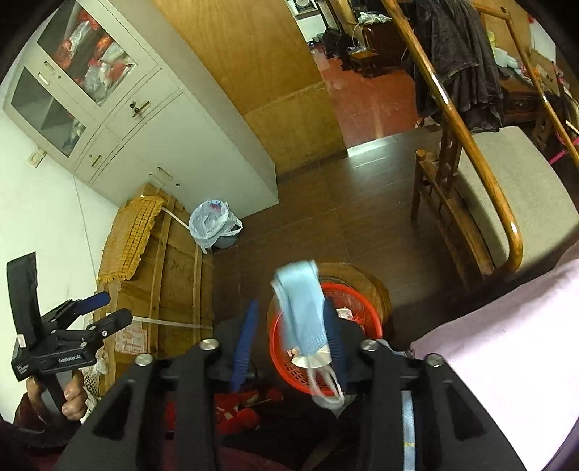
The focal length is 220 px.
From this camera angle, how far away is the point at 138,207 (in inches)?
34.36

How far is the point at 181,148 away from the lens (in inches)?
34.23

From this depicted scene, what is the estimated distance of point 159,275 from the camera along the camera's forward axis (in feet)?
2.892

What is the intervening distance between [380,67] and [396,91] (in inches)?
29.72

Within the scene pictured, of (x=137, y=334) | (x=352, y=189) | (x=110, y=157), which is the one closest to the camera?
(x=137, y=334)

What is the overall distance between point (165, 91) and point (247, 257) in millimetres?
954

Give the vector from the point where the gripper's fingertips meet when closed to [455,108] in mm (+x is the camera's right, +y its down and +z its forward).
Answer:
(357, -338, 189)

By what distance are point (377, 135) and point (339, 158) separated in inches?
18.98

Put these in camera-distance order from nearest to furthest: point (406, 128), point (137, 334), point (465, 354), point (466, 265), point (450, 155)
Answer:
1. point (465, 354)
2. point (450, 155)
3. point (466, 265)
4. point (137, 334)
5. point (406, 128)

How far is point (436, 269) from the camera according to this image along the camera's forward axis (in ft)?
2.715

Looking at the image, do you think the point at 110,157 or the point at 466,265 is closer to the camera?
the point at 466,265

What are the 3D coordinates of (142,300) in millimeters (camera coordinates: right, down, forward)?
(-615, 221, 757)

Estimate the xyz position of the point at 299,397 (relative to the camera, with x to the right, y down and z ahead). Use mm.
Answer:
(36, 668, 826)

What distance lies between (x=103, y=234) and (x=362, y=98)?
8.086 feet

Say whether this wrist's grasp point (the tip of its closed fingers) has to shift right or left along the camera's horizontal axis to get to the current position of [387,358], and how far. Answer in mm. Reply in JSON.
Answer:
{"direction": "right", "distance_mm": 35}

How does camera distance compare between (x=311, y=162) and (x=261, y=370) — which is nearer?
(x=261, y=370)

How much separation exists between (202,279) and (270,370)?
2.031ft

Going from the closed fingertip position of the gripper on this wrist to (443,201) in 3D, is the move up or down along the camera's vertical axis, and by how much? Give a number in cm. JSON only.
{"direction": "up", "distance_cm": 17.0}

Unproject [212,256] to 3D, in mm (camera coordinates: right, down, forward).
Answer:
(-497, 64, 1361)

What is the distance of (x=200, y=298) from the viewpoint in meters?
1.101

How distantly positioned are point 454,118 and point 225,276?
126.7cm

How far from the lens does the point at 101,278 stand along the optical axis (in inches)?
30.36

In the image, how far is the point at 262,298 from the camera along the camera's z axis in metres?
1.106

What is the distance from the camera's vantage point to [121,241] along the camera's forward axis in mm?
812

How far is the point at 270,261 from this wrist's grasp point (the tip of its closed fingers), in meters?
1.058

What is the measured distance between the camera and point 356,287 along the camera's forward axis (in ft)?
1.871

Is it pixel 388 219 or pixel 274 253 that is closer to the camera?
pixel 388 219
